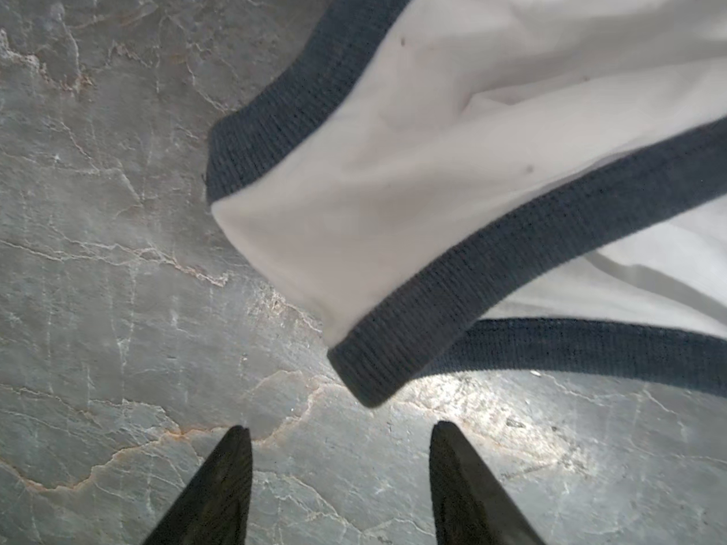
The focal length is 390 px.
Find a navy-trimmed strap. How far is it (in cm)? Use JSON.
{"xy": [262, 131], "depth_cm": 12.2}
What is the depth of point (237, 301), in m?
0.140
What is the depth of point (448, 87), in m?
0.114
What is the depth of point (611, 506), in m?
0.130
